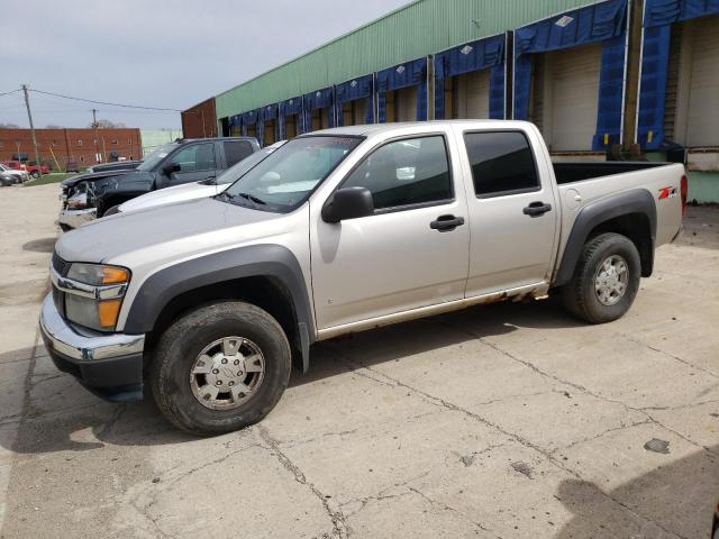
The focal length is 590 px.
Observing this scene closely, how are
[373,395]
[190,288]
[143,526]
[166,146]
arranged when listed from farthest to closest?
[166,146]
[373,395]
[190,288]
[143,526]

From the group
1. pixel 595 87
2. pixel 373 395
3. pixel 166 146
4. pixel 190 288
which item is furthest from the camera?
pixel 595 87

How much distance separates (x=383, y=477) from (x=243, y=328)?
46.1 inches

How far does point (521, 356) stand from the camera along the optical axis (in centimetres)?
463

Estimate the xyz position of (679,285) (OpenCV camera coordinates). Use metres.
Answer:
(3.51, 0.18, 6.52)

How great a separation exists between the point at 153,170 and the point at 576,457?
8699 mm

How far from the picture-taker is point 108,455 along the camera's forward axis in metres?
3.42

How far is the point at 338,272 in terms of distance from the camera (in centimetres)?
386

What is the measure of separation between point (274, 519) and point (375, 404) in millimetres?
1262

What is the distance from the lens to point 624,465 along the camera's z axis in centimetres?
310

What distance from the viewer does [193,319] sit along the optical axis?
3.41m

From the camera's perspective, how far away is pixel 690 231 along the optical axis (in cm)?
977

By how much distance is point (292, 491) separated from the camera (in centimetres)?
300

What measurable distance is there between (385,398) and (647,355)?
83.6 inches

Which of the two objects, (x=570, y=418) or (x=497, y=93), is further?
(x=497, y=93)

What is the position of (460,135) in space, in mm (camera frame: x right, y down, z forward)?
(755, -1008, 4461)

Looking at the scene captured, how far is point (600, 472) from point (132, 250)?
2.79 meters

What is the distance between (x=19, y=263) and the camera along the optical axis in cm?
977

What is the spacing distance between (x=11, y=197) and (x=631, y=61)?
1008 inches

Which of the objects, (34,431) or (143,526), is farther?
(34,431)

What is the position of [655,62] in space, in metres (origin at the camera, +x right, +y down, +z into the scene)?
(6.23, -4.36, 12.50)

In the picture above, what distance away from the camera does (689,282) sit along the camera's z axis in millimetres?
6648

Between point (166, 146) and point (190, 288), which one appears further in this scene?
point (166, 146)
